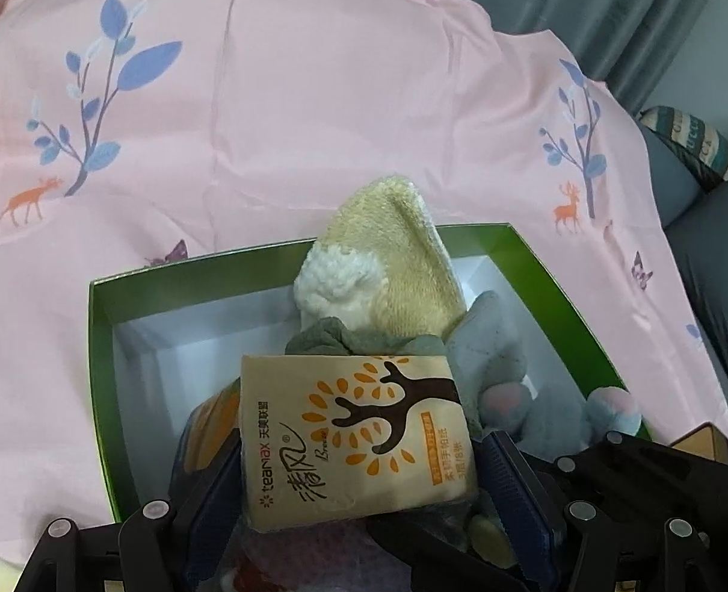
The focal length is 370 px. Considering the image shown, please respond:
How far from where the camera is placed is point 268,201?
0.30m

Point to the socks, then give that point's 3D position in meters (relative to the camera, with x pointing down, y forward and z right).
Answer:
(380, 282), at (-0.007, 0.200, 0.009)

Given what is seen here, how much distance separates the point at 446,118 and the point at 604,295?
270 millimetres

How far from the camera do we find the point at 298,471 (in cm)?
8.8

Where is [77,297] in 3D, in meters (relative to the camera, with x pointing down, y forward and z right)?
(-0.005, 0.187, -0.185)

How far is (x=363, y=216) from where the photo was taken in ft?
0.57

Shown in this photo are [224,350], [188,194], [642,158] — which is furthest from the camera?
[642,158]

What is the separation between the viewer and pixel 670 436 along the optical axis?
0.28 meters

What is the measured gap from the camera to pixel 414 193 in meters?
0.17

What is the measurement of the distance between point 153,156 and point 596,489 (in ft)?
1.26

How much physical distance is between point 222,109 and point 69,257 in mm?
185

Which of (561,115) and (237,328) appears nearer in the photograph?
(237,328)

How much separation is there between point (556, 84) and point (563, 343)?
0.38 m

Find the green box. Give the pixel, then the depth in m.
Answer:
(97, 383), 0.109 m

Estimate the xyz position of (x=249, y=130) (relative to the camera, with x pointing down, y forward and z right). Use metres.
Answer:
(-0.156, 0.310, -0.106)

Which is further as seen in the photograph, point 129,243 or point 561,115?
point 561,115

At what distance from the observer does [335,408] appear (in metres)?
0.10

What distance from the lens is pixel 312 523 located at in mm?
84

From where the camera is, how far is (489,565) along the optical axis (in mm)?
74
